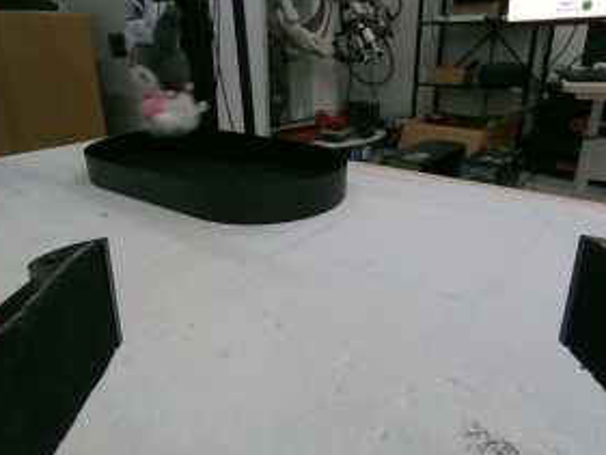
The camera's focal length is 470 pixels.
Is the point at [67, 156] more than 1100 mm from where the picture was taken? Write 1 for yes and 0 for no.
0
Is the point at [59, 305] more than 100 mm from where the picture was taken? Write 1 for yes and 0 for no.
0
Is the point at [298, 365] more than 90 mm from where the picture was taken? Write 1 for yes and 0 for no.
1
Is the point at [16, 402] more than 100 mm from where the picture was taken? Write 1 for yes and 0 for no.
0
Is the point at [576, 72] more than 590 mm from where the picture was taken? Write 1 for yes and 0 for no.
1
